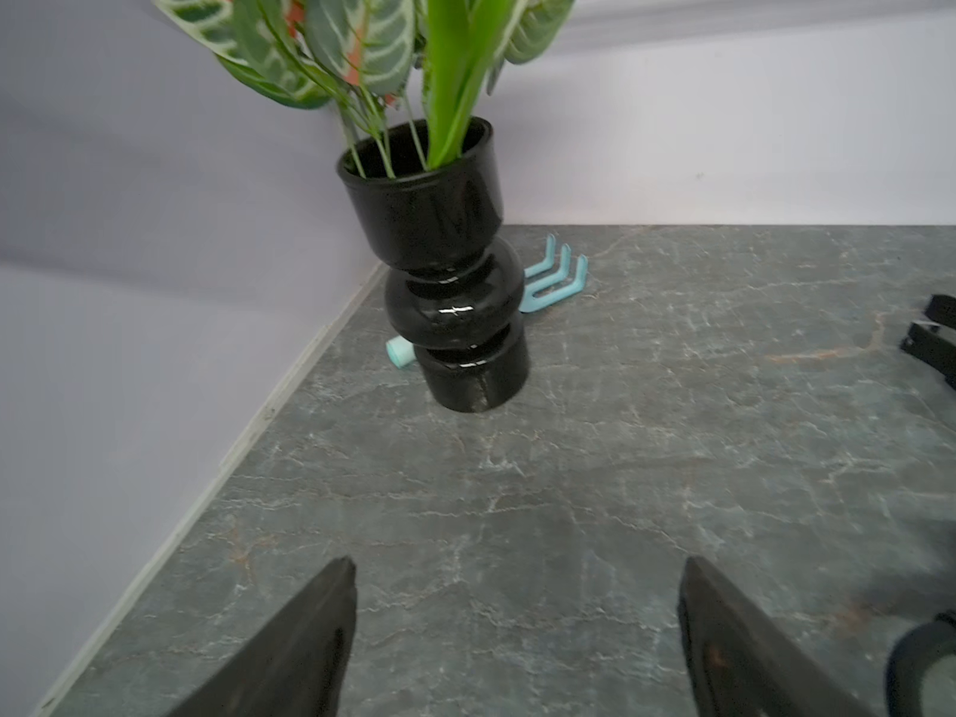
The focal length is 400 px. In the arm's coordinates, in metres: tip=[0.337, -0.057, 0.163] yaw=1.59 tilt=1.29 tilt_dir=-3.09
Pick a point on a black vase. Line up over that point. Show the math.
Black vase: pixel (430, 217)
Spot straight below the gripper: (550, 703)
Error right in the picture: about -0.044 m
Error up in the picture: about 0.182 m
Picture right, in the arm's axes = (cos(yaw), sin(yaw)) = (cos(1.59), sin(1.59)) = (-0.019, 1.000)
Picture up, in the arm's axes = (-sin(yaw), cos(yaw)) = (-1.000, -0.019)
Move = error right * picture right + error up * picture up = -0.044 * (-0.019, 1.000) + 0.182 * (-1.000, -0.019) = (-0.181, -0.047) m
New position = tip + move = (0.337, -0.057) + (-0.181, -0.047) = (0.156, -0.104) m
Length of the move = sqrt((-0.181)^2 + (-0.047)^2) = 0.187 m
Lined up already (within 0.02 m)? 0.187 >= 0.02, so no
